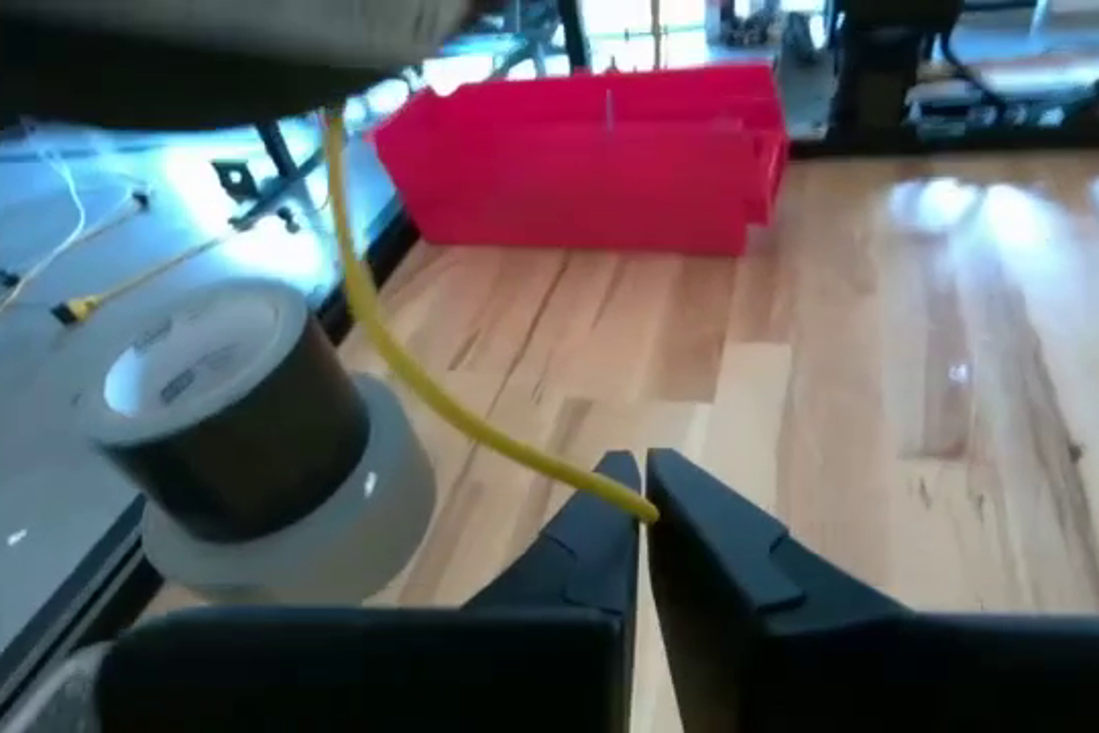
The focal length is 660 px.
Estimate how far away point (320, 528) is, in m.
0.300
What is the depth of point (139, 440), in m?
0.253
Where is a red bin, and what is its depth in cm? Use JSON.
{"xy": [609, 161], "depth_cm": 44.3}
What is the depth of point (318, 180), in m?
2.845
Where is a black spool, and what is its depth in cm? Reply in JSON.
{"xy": [224, 408], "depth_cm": 25.8}
